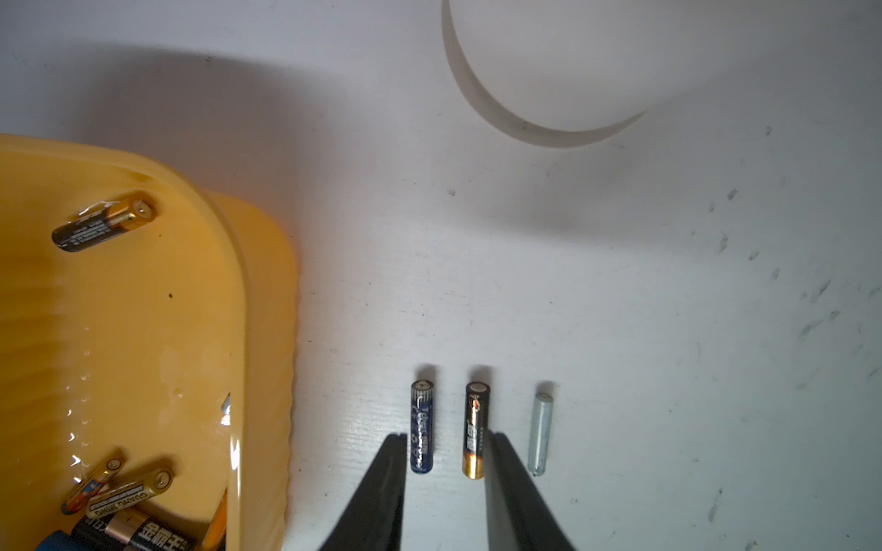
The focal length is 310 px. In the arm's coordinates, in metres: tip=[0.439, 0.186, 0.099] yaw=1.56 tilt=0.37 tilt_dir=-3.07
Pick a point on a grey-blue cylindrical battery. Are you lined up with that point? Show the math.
Grey-blue cylindrical battery: pixel (421, 389)
Going straight down, the gripper lands at: (447, 352)
Offset right in the image ≈ -0.014 m
Offset up in the image ≈ -0.017 m
Image right, in the arm's axes = (cos(yaw), sin(yaw)) = (cos(1.56), sin(1.56)) = (0.011, 1.000)
Image up, in the arm's axes = (-sin(yaw), cos(yaw)) = (-1.000, 0.011)
Move = offset right * image right + offset up * image up = -0.014 * (0.011, 1.000) + (-0.017) * (-1.000, 0.011) = (0.017, -0.014) m
Target = tip + move = (0.439, 0.186) + (0.017, -0.014) = (0.456, 0.172) m
Distance to move = sqrt(0.017^2 + (-0.014)^2) = 0.022 m
Lined up (within 0.02 m)? 0.022 >= 0.02, so no
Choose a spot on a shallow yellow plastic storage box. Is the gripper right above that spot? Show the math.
Shallow yellow plastic storage box: pixel (145, 324)
Going straight down, the gripper lands at: (447, 352)
Offset right in the image ≈ -0.179 m
Offset up in the image ≈ 0.014 m
Image right, in the arm's axes = (cos(yaw), sin(yaw)) = (cos(1.56), sin(1.56)) = (0.011, 1.000)
Image up, in the arm's axes = (-sin(yaw), cos(yaw)) = (-1.000, 0.011)
Move = offset right * image right + offset up * image up = -0.179 * (0.011, 1.000) + 0.014 * (-1.000, 0.011) = (-0.016, -0.179) m
Target = tip + move = (0.439, 0.186) + (-0.016, -0.179) = (0.423, 0.007) m
Distance to move = sqrt((-0.016)^2 + (-0.179)^2) = 0.180 m
Lined up (within 0.02 m)? 0.180 >= 0.02, so no
